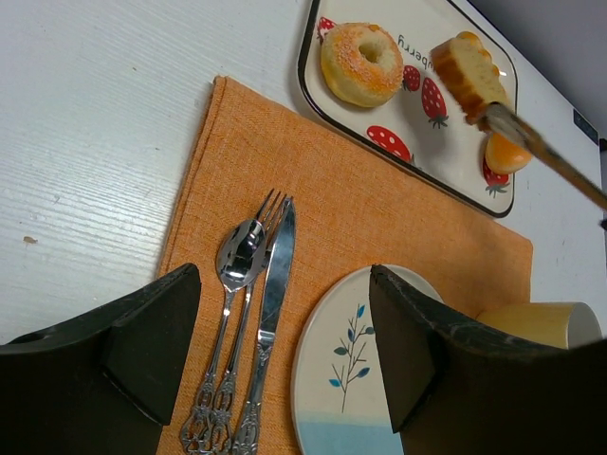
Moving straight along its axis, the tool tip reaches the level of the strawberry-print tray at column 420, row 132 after 28 cm.
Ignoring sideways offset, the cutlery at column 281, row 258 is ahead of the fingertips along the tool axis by 9 cm.
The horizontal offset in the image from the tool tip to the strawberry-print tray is 15 cm right.
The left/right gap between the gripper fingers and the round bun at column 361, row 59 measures 6 cm right.
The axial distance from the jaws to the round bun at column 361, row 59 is 26 cm.
